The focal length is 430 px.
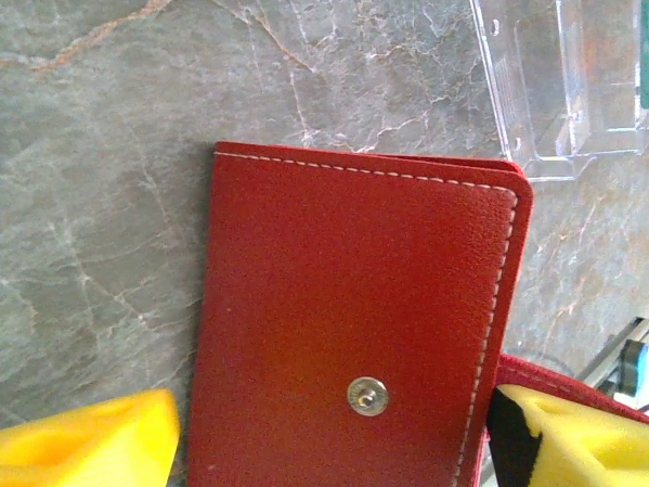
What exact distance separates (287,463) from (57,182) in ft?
0.276

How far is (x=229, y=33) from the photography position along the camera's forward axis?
0.110 metres

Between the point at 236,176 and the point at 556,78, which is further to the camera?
the point at 556,78

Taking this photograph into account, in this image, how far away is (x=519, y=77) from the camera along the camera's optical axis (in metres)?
0.220

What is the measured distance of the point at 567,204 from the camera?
300mm

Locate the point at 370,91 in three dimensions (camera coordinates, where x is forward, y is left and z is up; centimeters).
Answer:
(14.8, -1.6, 5.3)

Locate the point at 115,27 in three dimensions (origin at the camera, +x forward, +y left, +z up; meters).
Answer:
(0.092, 0.045, 0.047)

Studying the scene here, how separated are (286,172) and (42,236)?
5.4 centimetres

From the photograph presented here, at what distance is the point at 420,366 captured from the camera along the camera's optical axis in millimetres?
90

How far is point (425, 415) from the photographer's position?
9.1 centimetres

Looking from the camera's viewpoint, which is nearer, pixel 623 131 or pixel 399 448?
pixel 399 448

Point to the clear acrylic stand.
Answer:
[536, 87]

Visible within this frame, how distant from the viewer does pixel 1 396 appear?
0.089 metres

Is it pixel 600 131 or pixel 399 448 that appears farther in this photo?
pixel 600 131

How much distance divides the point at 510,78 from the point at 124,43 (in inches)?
7.35

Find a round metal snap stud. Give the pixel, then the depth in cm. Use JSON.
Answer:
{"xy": [365, 396], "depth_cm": 9.5}

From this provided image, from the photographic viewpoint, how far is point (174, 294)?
0.112 m

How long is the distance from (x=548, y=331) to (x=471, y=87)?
0.701ft

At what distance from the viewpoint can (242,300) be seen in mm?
105
